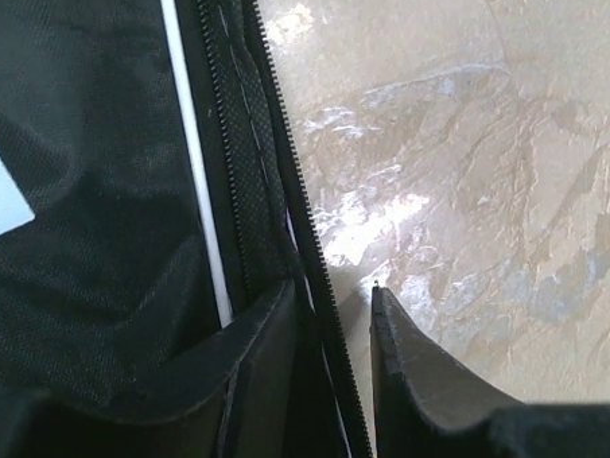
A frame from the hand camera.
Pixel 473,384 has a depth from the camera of 8 centimetres.
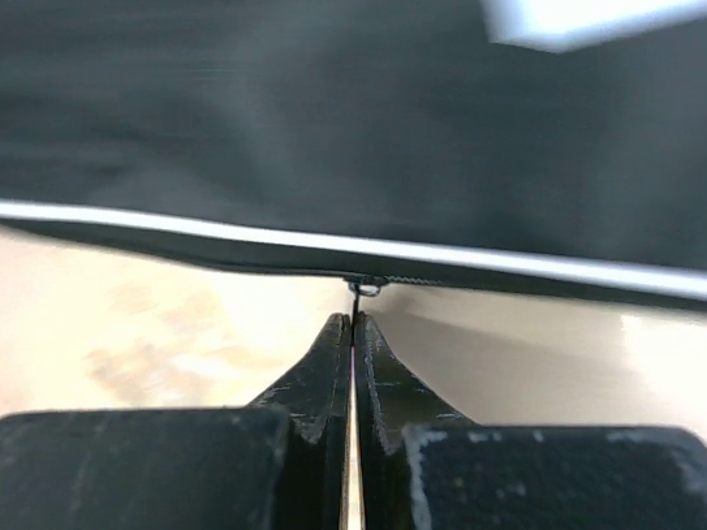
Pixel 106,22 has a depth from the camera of 16 centimetres.
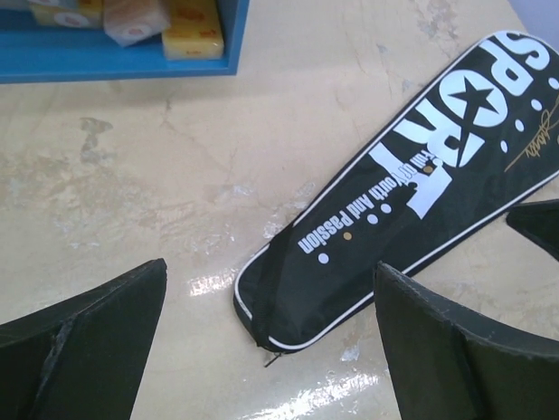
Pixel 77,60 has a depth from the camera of 40 centimetres.
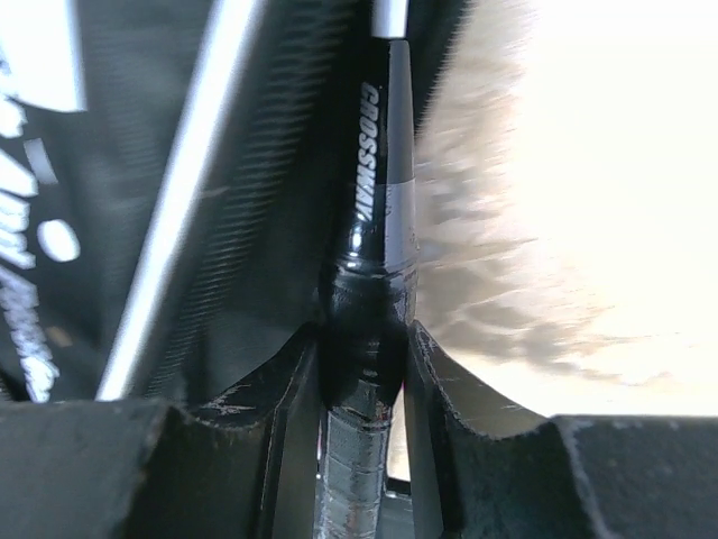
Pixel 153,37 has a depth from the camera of 9 centimetres.
